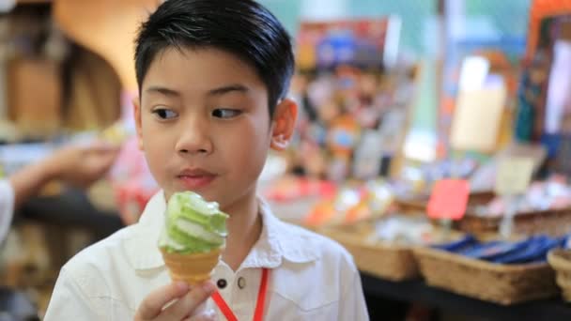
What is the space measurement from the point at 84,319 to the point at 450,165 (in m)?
2.02

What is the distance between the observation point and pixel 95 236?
14.2 feet

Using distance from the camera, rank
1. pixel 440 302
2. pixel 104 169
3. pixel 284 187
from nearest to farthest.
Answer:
pixel 440 302
pixel 104 169
pixel 284 187

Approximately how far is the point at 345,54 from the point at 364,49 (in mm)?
112

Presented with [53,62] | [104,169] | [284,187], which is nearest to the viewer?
[104,169]

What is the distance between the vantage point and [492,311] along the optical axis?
6.47ft

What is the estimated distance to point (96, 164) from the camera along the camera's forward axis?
2.70m

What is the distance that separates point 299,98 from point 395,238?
1.37m

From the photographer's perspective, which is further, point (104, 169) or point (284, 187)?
point (284, 187)

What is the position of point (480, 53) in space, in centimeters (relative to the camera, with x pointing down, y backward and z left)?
(-47, -318, -84)

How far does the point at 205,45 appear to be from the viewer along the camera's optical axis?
1.34 meters

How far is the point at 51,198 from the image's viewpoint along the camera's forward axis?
400cm

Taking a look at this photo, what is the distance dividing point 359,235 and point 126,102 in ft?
6.16

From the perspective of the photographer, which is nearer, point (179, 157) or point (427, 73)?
point (179, 157)

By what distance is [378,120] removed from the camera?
3.37 metres

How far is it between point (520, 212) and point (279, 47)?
134cm

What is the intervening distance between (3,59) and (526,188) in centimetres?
336

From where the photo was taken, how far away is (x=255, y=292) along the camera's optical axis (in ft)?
4.71

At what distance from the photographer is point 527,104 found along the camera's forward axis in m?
2.96

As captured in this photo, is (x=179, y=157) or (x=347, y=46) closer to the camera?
(x=179, y=157)

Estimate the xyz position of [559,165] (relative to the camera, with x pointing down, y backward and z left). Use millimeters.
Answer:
(20, -2812, -1050)

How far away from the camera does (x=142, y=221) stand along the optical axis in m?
1.48

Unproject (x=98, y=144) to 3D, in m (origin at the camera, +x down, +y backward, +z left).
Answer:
(-0.06, -2.79, 0.71)
